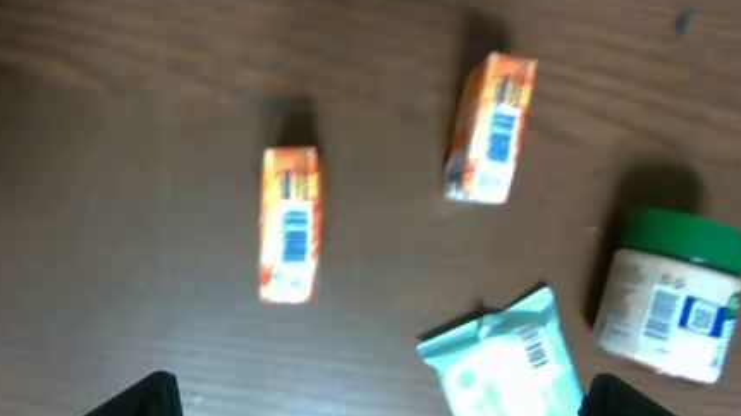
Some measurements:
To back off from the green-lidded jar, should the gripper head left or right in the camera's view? left
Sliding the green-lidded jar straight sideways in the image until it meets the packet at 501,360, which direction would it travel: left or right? left
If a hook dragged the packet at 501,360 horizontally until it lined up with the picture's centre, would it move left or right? left
